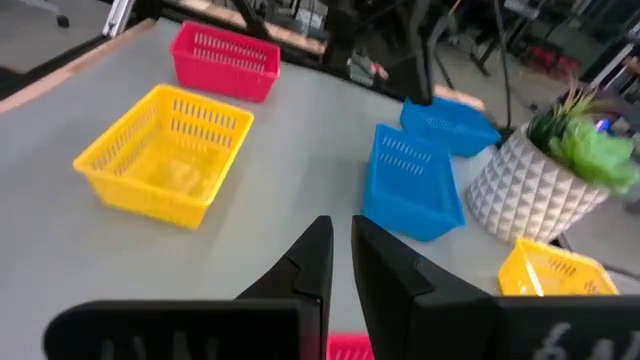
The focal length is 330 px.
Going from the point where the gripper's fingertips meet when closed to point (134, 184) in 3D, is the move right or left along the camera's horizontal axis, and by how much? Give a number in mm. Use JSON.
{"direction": "left", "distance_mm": 156}

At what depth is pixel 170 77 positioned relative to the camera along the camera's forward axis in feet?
1.562

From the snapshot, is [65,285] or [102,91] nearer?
[65,285]

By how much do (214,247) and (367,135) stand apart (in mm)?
312

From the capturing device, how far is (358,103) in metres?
0.593

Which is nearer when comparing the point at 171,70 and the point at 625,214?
the point at 171,70

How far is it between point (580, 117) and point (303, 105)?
371mm

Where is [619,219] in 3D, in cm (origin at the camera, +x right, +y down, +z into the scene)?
(207.8, 28.3, 222.0)

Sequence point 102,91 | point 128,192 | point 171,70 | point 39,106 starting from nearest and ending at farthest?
point 128,192 < point 39,106 < point 102,91 < point 171,70

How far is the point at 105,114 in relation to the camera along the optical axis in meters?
0.382

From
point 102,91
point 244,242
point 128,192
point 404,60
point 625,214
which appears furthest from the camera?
point 625,214

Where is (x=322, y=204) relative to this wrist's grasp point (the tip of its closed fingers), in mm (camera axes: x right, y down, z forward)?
(-4, 12, 275)

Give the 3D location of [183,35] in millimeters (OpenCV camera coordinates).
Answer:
(-200, -214, 487)

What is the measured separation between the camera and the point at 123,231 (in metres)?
0.286

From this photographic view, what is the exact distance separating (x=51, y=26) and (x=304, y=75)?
2256 mm

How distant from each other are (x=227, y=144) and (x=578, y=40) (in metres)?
4.850

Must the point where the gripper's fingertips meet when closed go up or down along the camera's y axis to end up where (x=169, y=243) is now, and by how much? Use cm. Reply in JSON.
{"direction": "down", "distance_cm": 4.0}

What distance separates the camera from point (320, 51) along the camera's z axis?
673 millimetres

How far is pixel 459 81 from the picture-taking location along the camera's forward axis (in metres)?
3.010

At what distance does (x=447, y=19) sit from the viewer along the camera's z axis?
0.252 metres

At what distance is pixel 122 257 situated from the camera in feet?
0.886

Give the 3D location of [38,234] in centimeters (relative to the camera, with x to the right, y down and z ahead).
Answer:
(-22.6, 4.6, 26.3)

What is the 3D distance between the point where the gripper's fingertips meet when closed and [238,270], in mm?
211

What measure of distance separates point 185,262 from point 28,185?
0.159m

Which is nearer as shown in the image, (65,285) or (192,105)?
(65,285)

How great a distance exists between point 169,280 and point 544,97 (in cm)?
419.9

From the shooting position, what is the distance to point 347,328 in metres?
0.285
